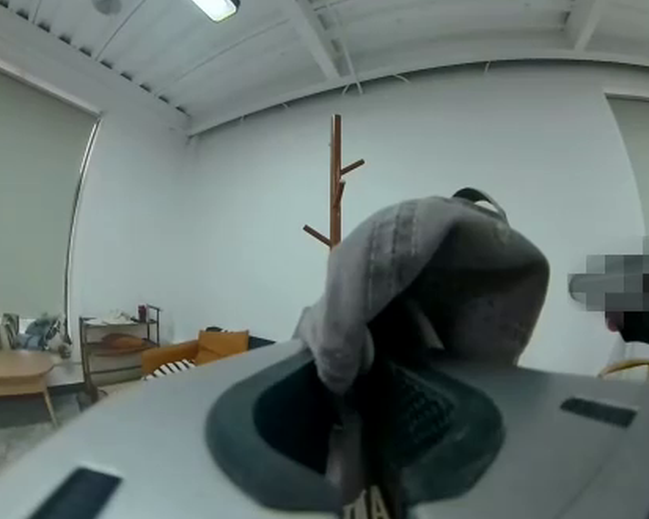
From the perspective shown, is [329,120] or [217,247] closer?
[329,120]

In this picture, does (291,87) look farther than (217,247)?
No

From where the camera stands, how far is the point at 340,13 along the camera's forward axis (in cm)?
107.6

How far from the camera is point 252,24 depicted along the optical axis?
1.165 meters

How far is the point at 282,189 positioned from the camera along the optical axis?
6.214 feet

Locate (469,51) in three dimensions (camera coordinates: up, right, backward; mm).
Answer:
(1467, 1027, -1114)

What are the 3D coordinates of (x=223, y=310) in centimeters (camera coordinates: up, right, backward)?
(-46.4, -88.5, -205.0)

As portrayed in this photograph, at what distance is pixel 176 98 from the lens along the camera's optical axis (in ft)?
6.360

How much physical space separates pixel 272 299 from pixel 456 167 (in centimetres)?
165.5

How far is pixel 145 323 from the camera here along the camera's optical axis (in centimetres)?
187.4

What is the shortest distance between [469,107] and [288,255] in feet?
5.820

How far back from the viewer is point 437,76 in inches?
55.59

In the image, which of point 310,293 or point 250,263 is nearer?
point 310,293

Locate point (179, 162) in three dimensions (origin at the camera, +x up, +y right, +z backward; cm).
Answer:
(104.6, -167.3, -235.8)

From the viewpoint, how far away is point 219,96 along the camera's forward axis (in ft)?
6.465

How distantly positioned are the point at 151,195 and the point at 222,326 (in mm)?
1493

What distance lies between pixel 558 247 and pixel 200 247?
2.908 metres

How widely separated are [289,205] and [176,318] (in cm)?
171.7

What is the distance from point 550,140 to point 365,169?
137.8 centimetres

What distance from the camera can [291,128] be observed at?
191.2cm

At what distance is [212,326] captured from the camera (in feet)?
6.870
